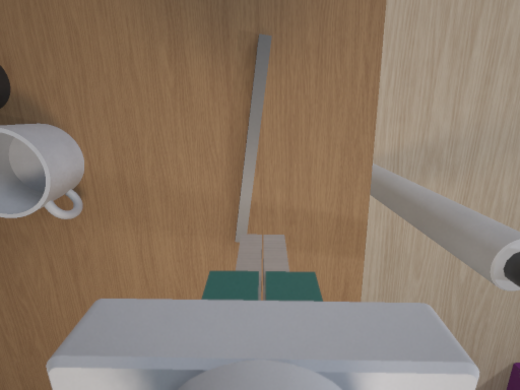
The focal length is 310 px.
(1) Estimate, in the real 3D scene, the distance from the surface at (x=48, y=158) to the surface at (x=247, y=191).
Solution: 23 cm
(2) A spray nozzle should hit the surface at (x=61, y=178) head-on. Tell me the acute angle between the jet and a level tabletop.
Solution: 1 degree
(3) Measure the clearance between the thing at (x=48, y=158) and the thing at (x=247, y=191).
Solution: 20 cm
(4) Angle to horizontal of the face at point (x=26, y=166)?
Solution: 0 degrees
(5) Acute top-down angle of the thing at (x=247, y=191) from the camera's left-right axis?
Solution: 83 degrees
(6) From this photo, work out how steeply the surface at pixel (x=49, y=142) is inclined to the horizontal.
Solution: 88 degrees
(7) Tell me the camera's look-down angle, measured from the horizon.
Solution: 73 degrees
